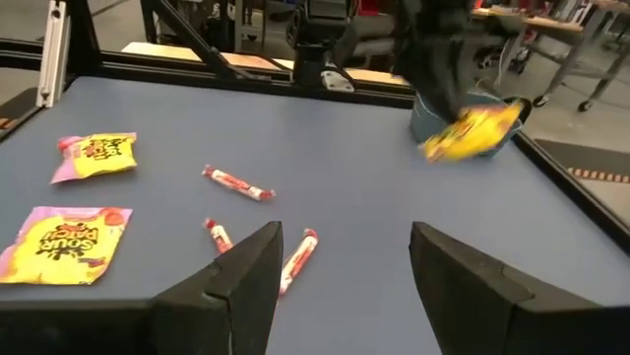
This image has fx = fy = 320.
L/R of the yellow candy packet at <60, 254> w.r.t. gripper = Left.
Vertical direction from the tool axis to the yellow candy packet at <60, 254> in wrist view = Down.
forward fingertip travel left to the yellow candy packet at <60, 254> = 11.7 cm.
